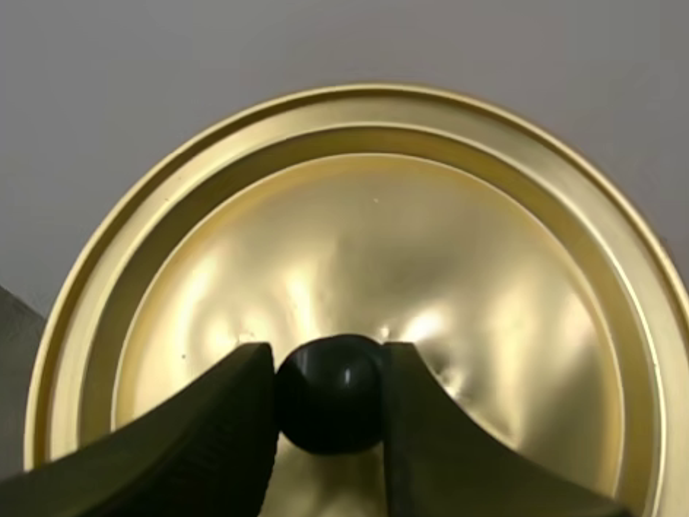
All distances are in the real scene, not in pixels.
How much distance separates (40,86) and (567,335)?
0.901 ft

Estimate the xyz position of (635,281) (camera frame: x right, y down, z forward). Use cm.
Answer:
(6.8, 0.5, 12.9)

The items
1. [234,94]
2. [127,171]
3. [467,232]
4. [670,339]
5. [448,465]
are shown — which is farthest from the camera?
[127,171]

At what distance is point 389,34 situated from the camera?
0.770 feet

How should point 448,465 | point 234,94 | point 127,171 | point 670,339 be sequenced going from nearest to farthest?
point 448,465
point 670,339
point 234,94
point 127,171

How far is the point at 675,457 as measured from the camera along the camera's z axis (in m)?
0.121

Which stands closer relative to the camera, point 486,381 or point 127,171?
point 486,381

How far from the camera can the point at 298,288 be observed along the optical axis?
150mm

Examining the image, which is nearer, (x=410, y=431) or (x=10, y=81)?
(x=410, y=431)

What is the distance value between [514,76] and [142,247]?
0.572ft

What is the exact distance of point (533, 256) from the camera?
14.2 centimetres

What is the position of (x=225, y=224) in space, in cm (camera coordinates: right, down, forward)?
(-3.2, -1.0, 15.7)

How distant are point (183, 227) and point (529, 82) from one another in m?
0.168

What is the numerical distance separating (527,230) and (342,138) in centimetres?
5.4

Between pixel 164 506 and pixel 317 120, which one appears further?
pixel 317 120

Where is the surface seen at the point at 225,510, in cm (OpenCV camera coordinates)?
(-1.9, 4.1, 9.7)

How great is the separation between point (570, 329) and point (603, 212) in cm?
3.0

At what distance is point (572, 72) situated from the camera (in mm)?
236

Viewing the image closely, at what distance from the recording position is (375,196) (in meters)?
0.152

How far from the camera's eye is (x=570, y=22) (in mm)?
218

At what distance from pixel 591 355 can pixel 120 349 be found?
0.120 metres

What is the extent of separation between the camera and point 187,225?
0.157 meters

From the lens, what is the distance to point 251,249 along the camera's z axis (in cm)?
15.5
